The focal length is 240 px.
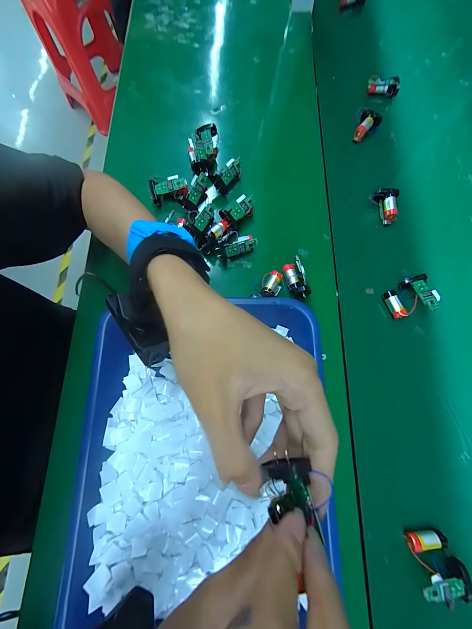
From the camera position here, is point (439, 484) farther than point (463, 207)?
No

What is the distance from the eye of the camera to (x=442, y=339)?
12.60 inches

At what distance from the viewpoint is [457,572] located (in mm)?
238

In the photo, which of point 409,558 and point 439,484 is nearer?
point 409,558

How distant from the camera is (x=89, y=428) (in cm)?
25.1

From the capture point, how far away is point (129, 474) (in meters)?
0.249

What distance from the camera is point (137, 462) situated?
0.829 ft

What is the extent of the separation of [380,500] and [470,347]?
0.223 m

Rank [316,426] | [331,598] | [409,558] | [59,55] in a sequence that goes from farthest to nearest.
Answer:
[59,55] → [409,558] → [316,426] → [331,598]

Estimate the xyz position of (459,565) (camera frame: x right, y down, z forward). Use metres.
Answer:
(0.224, 0.253, 0.240)

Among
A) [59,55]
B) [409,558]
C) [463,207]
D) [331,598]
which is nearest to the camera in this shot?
[331,598]

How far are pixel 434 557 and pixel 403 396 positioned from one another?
0.162 metres

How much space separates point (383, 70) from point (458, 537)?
716 millimetres

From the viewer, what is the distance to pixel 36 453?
0.344m

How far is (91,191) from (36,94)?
7.611 ft

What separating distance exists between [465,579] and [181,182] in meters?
0.543

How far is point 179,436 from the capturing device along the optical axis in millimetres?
258

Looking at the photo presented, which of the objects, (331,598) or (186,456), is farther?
(186,456)

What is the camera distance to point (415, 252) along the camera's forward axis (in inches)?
13.71

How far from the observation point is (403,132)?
1.379 ft

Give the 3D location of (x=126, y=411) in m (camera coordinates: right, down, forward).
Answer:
(-0.121, 0.108, 0.265)

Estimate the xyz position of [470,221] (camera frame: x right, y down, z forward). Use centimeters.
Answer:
(34.5, -13.5, 36.7)
